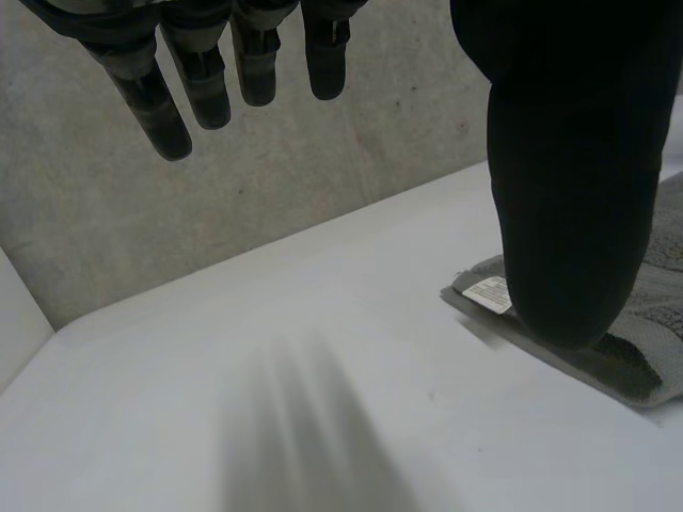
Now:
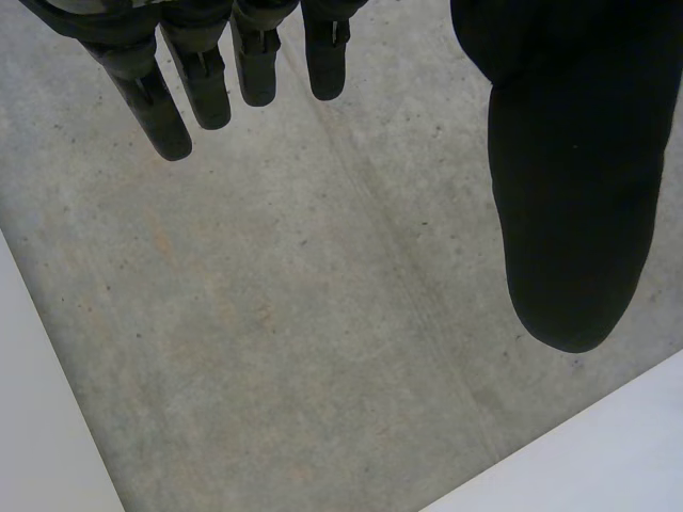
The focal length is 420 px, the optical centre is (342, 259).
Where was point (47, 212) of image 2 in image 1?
out of view
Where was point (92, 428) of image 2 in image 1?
out of view
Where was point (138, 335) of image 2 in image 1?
out of view
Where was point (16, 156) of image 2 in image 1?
out of view
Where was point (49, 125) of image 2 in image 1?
out of view
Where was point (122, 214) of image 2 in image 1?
out of view
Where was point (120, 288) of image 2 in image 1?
out of view
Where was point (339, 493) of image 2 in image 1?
[211, 209]
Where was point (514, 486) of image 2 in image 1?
[377, 217]
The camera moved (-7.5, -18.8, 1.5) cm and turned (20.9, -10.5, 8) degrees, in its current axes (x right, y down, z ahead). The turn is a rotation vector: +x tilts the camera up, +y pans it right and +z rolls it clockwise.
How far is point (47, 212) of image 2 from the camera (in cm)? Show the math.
In image 1: out of view, so can't triangulate
Depth ≈ 68.4 cm
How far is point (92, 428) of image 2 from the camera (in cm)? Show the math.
In image 1: out of view, so can't triangulate
Depth ≈ 65.4 cm
